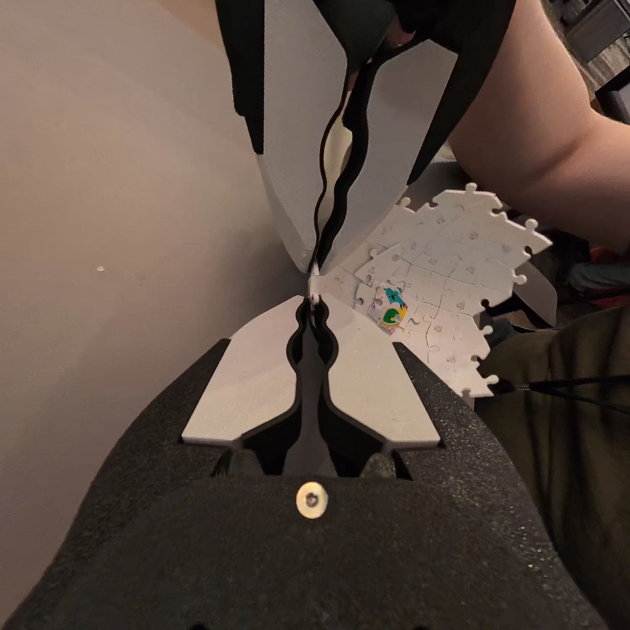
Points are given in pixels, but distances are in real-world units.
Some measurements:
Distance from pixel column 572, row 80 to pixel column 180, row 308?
About 35.2 cm.

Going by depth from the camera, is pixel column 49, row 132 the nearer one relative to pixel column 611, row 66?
Yes.

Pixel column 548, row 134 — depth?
About 23.8 cm.

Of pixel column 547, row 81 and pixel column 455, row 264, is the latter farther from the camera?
No.

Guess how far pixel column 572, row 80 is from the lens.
About 21.7 cm.

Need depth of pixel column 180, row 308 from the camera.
About 15.6 cm.

